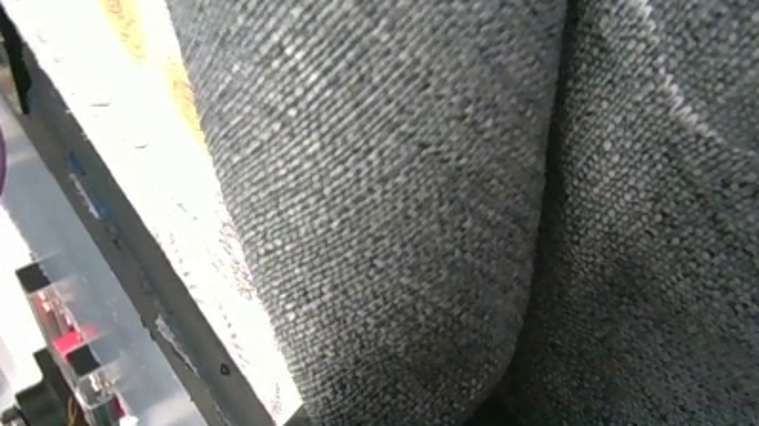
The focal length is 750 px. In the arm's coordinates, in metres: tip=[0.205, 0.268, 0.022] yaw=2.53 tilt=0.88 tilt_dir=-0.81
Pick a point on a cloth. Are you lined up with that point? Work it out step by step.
Cloth: pixel (626, 137)
Where the gripper would land, going straight down: (446, 372)
Offset right in the picture ≈ 0.034 m
Offset up in the picture ≈ 0.070 m
Picture right, in the arm's axes = (cos(yaw), sin(yaw)) = (cos(2.53), sin(2.53)) = (-0.819, 0.574)
Picture up, in the arm's axes = (-sin(yaw), cos(yaw)) = (-0.574, -0.819)
Move = offset right × picture right + offset up × picture up = 0.034 × (-0.819, 0.574) + 0.070 × (-0.574, -0.819) = (-0.068, -0.038) m
New position = tip + move = (0.205, 0.268) + (-0.068, -0.038) = (0.137, 0.230) m
Length of the move = √((-0.068)² + (-0.038)²) = 0.078 m
Lined up (within 0.02 m)? 0.078 ≥ 0.02, so no
